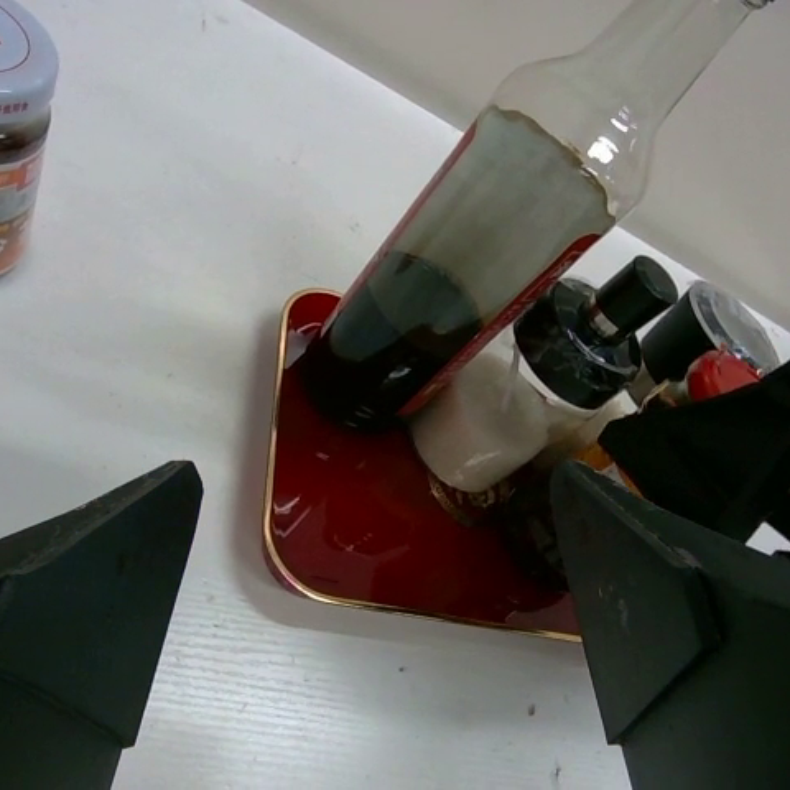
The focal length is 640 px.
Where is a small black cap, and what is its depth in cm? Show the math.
Location: (641, 292)
Edge pixels: (596, 322), (667, 272)
Apparent size = √((667 - 596)² + (322 - 272)²) = 87 px
Actual size ≈ 3.6 cm
Distance = focal length × actual size / apparent size = 640 × 3.6 / 87 = 26.5 cm
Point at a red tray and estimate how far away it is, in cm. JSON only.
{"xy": [359, 534], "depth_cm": 29.2}
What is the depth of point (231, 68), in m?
0.45
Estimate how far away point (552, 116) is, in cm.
20.6
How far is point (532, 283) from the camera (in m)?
0.24
